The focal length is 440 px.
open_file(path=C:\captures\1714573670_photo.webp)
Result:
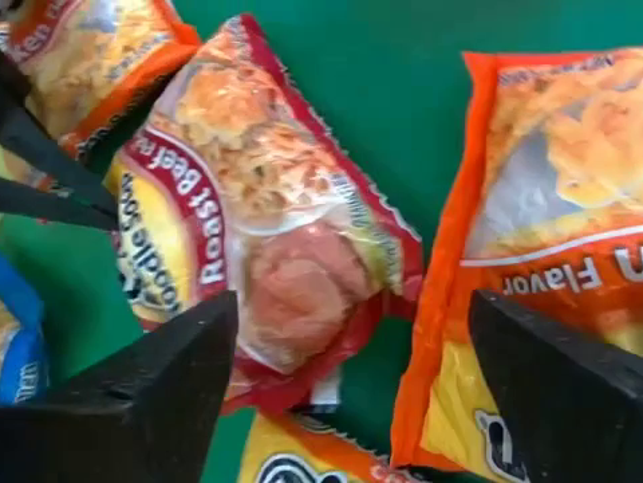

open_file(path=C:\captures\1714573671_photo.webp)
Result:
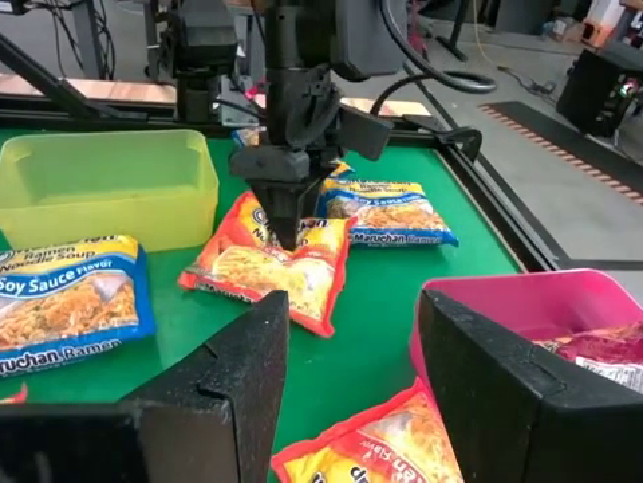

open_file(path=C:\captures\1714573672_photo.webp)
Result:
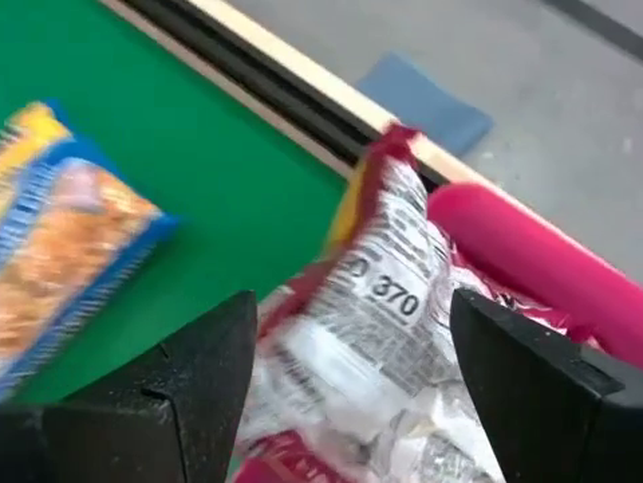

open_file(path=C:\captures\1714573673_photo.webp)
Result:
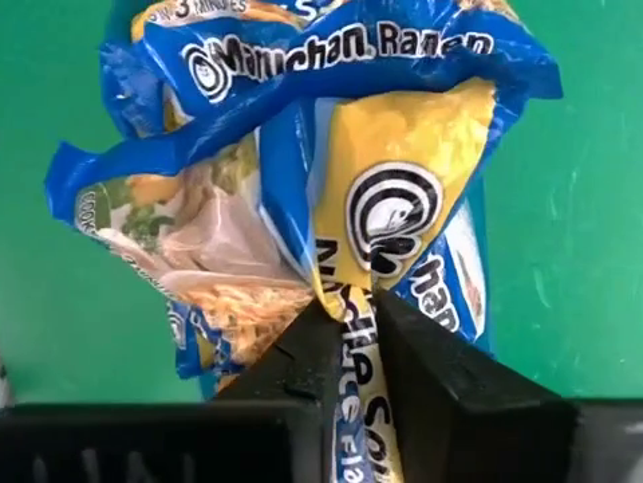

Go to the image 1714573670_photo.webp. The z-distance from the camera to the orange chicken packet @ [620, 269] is 0.08 m.
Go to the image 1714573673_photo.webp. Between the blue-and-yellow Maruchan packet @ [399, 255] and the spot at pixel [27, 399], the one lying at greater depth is the spot at pixel [27, 399].
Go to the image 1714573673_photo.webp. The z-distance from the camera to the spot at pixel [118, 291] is 0.25 m.
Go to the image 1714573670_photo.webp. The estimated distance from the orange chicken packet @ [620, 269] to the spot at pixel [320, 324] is 0.07 m.
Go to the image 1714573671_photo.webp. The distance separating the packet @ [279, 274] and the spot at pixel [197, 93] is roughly 0.33 m.
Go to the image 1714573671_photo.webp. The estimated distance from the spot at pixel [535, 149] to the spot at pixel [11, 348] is 2.97 m.
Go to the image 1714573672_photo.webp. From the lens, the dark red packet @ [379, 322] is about 0.11 m away.
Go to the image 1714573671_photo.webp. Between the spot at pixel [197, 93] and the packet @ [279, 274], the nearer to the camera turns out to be the packet @ [279, 274].
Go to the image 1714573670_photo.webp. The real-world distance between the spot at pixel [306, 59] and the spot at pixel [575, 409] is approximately 0.15 m.
